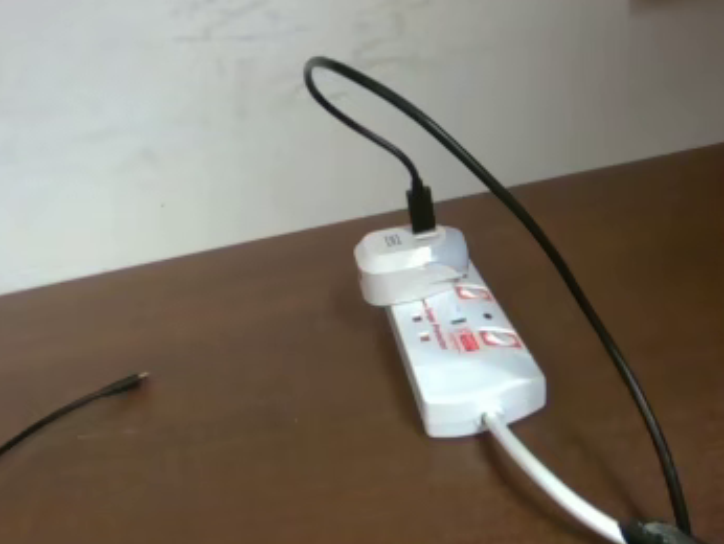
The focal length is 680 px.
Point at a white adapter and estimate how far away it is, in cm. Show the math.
Pixel: (413, 264)
Endpoints: (360, 272), (465, 251)
Span in the image = √((465 - 360)² + (272 - 251)²) = 107 px
Real span ≈ 6.8 cm
Depth = focal length · real span / span in the image = 680 · 6.8 / 107 = 43.2 cm
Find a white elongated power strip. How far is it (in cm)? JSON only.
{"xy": [473, 371], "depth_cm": 35.4}
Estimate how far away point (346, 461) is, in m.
0.352
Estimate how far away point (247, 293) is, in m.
0.536
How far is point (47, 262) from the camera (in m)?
0.627
